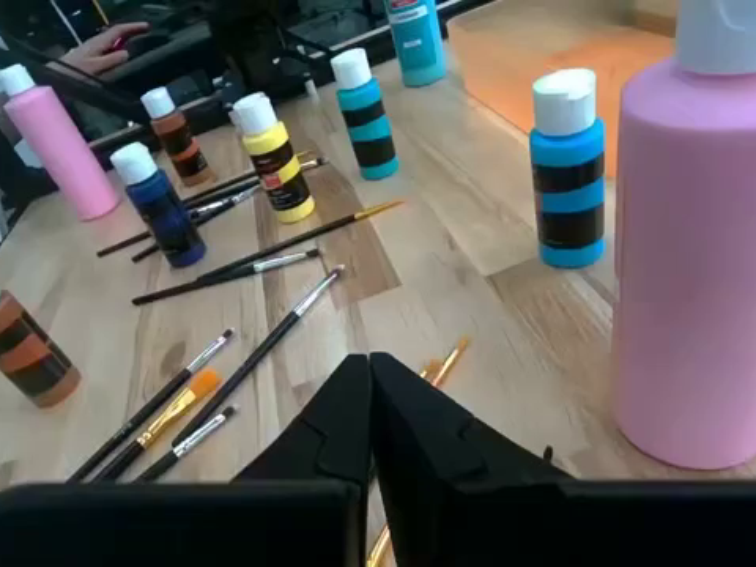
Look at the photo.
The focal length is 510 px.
1. In a depth image where larger numbers mean farther from the camera, which would have the smaller value, the yellow bottle near (265, 134) or the tall pink paint bottle near (720, 107)?
The tall pink paint bottle.
2. If the image were rotated by 180 degrees, would the yellow bottle near (265, 134) lie to the right or left of the tall pink paint bottle near (720, 107)?
Right.
3. Would it be incorrect to say the yellow bottle near (265, 134) sits farther from the lens than the white cap near (566, 87)?
No.
4. If this image were projected onto a see-through screen, is the white cap near (566, 87) on the left or right for viewers behind the screen?
Left.
5. As a shutter curtain closes across the frame starting from the right, which is hidden last, the white cap near (566, 87) or the yellow bottle near (265, 134)?
The yellow bottle.
6. If the gripper traveled in a straight line from the camera to each object, which trip would be shorter, the white cap near (566, 87) or the tall pink paint bottle near (720, 107)?
The tall pink paint bottle.
